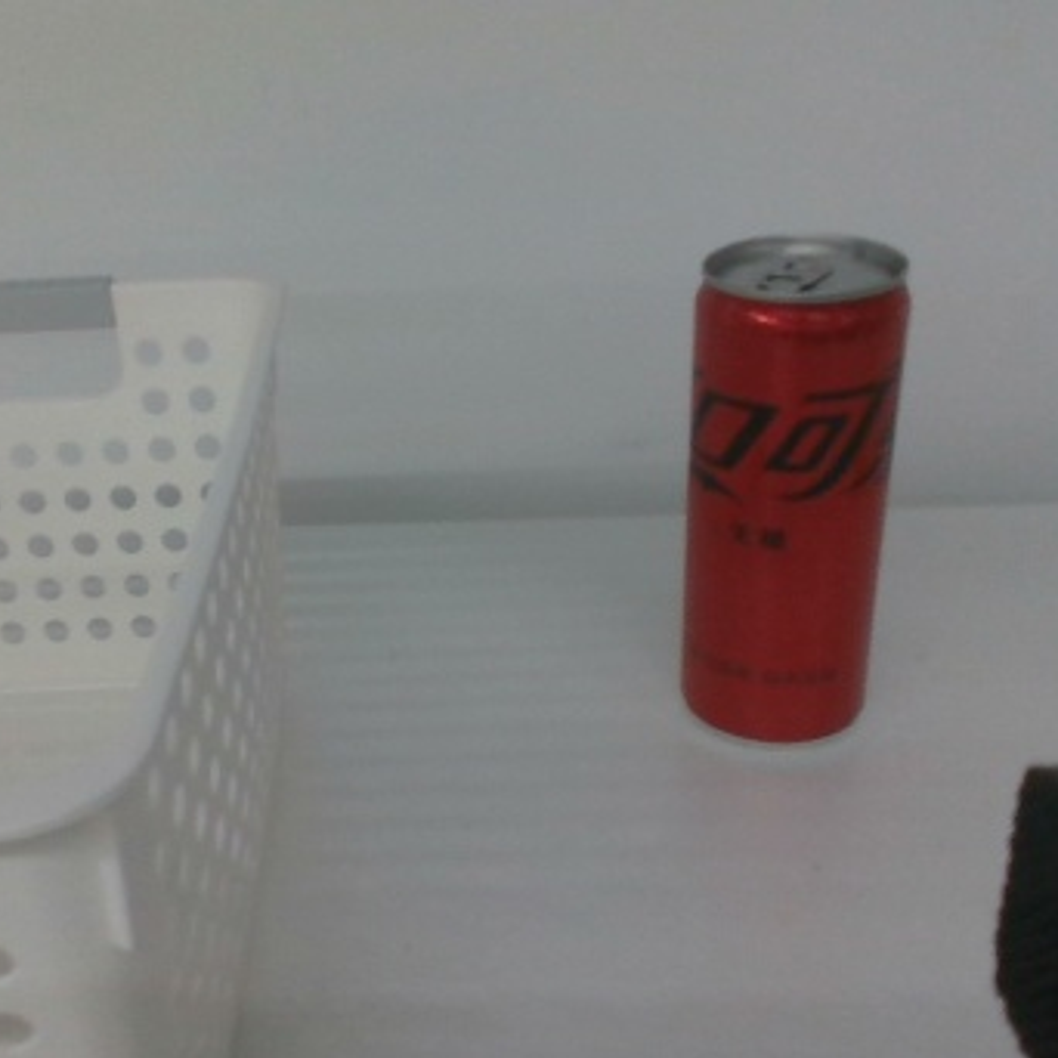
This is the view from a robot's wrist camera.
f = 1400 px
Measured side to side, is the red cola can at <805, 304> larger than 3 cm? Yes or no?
yes
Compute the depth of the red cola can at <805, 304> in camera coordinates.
36.4 cm
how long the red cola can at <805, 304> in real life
15.2 cm
